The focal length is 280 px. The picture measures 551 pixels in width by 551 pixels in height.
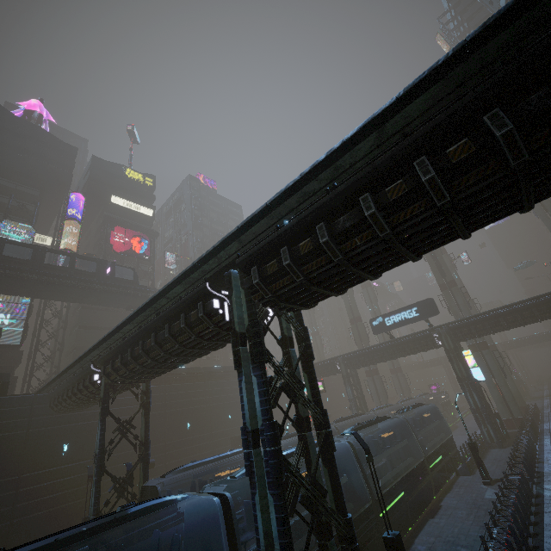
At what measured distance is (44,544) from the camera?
20.7 ft

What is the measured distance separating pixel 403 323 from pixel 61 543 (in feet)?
105

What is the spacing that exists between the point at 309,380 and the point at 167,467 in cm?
2826

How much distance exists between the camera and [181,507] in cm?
1366

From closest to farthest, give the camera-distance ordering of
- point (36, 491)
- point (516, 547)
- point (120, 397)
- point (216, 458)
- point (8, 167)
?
point (516, 547)
point (216, 458)
point (36, 491)
point (120, 397)
point (8, 167)

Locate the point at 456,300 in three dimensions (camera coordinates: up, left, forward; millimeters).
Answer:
(-3479, -25696, 39062)

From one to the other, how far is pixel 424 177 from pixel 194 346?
36.1 feet

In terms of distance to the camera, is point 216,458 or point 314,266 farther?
point 216,458

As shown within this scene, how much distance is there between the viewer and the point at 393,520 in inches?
549

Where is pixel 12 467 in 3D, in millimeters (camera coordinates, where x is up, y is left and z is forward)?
(-15224, 20809, 21797)

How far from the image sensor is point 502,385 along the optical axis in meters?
34.0

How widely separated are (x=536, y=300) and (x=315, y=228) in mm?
30045

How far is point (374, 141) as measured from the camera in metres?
6.44

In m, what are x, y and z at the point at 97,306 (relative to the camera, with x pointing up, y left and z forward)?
(-4.79, 27.12, 42.03)

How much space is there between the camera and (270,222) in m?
8.50

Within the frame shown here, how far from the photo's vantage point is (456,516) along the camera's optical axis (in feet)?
50.3

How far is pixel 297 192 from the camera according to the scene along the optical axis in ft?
24.5

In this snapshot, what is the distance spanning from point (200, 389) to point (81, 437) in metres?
13.2

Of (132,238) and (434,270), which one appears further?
(132,238)

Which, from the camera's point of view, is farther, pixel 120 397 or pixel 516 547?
pixel 120 397

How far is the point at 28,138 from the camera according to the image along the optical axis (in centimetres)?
4481

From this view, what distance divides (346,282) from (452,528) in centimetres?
1547

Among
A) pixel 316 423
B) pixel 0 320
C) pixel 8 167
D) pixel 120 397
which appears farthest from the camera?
pixel 8 167
